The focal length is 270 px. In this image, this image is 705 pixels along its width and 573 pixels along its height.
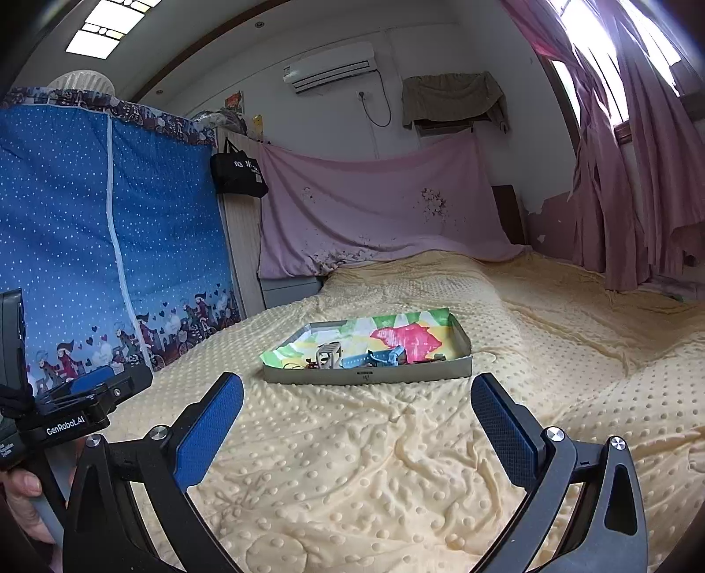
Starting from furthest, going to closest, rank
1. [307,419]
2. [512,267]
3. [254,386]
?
[512,267]
[254,386]
[307,419]

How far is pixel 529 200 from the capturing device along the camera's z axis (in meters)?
1.521

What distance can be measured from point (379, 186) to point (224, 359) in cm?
170.4

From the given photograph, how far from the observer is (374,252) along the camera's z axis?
5.483 ft

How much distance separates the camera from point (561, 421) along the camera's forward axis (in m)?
0.240

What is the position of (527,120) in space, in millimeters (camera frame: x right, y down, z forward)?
(1079, -1107, 1159)

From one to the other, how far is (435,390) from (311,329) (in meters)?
0.390

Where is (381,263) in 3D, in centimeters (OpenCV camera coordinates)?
(16.4, -20.0, 160.4)

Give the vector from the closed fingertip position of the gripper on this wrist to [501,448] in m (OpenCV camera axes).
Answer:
(0.049, 0.015, -0.057)

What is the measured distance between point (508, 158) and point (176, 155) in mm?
2206

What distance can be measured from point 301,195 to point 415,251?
3.238ft

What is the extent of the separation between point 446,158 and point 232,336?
1.860 m

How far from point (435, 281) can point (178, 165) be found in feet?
4.650

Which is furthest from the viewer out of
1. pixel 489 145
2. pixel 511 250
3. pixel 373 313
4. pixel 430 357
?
pixel 489 145

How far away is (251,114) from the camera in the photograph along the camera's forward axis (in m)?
2.034

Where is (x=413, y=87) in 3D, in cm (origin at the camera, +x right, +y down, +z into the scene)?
(45.0, -161.2, 158.0)

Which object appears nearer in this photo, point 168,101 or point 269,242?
point 269,242

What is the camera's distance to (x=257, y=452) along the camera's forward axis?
0.275 m

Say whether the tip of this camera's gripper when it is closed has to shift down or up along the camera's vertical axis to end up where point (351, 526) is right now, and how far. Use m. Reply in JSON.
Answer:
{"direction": "down", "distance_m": 0.148}

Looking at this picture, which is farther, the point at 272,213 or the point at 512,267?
the point at 272,213

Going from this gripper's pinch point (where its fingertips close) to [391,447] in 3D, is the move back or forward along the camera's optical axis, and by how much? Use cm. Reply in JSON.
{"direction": "forward", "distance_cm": 13.1}

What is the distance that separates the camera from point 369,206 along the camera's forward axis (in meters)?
1.892

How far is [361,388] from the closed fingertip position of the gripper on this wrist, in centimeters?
28.3

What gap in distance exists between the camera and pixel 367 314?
2.638ft

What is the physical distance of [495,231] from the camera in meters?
1.691

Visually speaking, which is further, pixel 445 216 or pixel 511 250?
pixel 445 216

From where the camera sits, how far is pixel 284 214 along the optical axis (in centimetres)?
186.4
